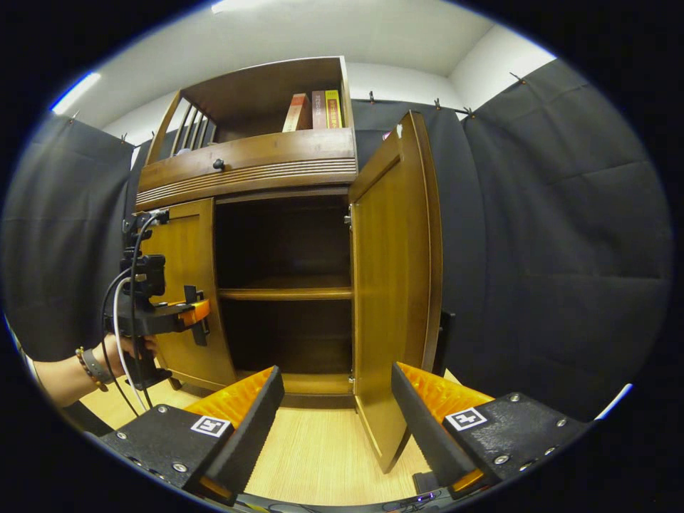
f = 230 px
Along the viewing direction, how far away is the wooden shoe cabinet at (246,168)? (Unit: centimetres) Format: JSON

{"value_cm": 42.7}

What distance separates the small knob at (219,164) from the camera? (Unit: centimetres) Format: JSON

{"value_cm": 40.6}

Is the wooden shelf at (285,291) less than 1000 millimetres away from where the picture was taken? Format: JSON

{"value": true}

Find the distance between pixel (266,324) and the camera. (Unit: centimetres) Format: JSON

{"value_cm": 82.3}

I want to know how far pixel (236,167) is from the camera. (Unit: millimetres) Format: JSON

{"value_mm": 427}

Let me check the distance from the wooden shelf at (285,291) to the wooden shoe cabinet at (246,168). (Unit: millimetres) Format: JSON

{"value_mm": 318}

